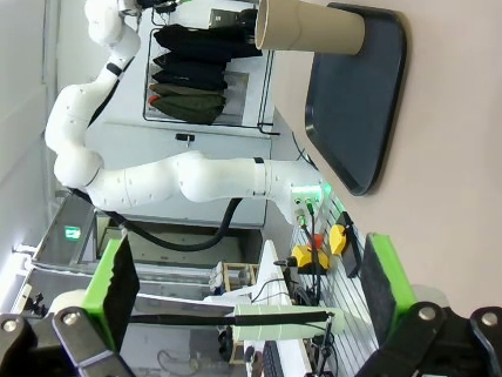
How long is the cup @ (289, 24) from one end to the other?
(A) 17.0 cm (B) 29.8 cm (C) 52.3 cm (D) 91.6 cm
A
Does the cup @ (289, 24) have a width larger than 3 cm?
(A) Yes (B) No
A
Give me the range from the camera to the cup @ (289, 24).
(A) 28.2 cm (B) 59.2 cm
B
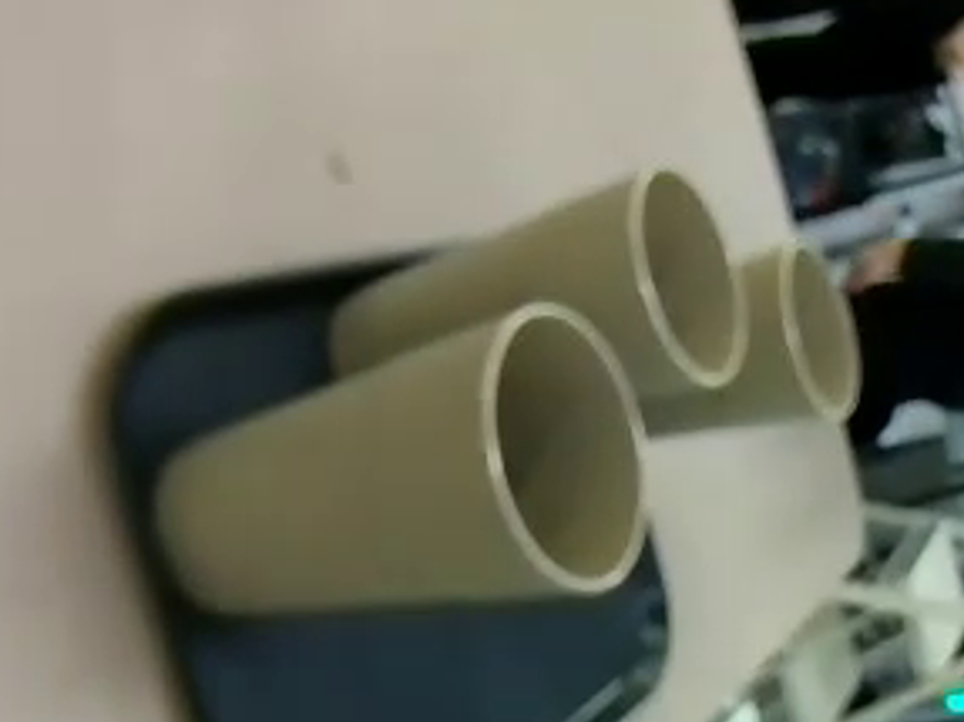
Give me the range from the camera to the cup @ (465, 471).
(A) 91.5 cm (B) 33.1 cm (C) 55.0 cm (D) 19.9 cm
B
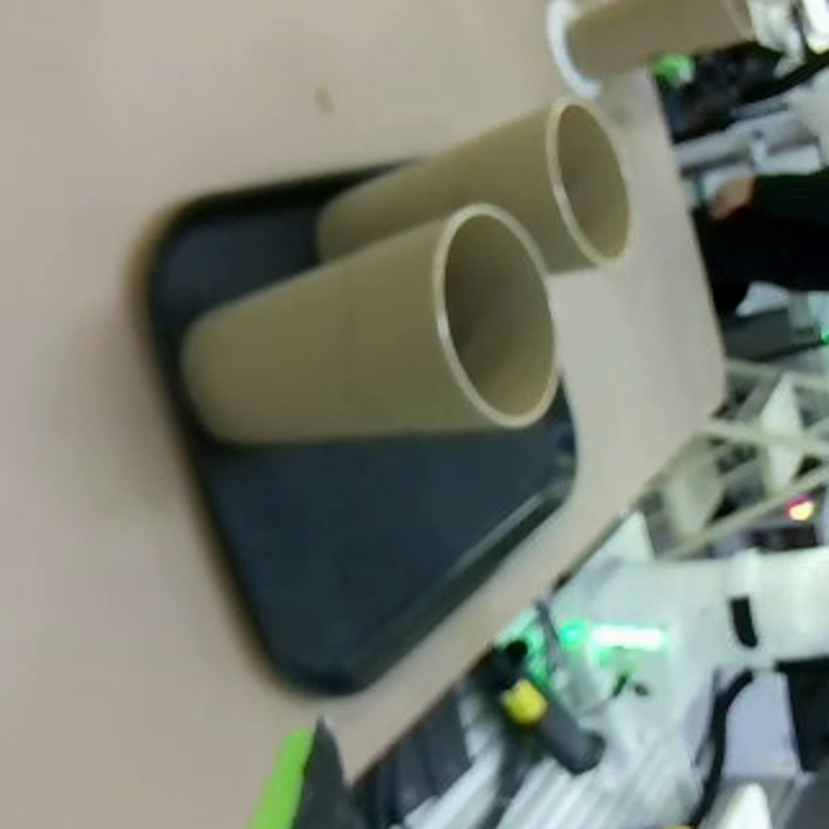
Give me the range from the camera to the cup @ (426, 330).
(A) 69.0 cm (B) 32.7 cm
B
